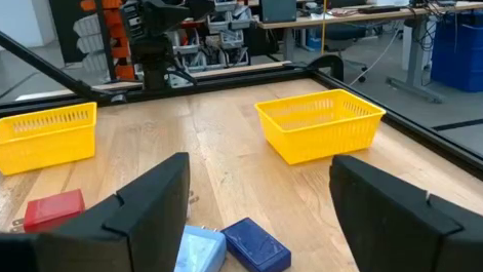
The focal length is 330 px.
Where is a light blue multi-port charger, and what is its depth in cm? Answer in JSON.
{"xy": [202, 248], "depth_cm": 28.0}
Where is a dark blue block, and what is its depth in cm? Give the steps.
Location: (259, 251)
Edges: (241, 263), (269, 235)
Apparent span = √((269 − 241)² + (263 − 235)²) = 40 px
Actual span ≈ 3.5 cm
Depth = focal length × actual span / apparent span = 330 × 3.5 / 40 = 28.9 cm
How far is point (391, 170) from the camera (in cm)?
40.9
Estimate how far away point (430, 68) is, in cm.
311.9
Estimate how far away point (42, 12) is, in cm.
449.3
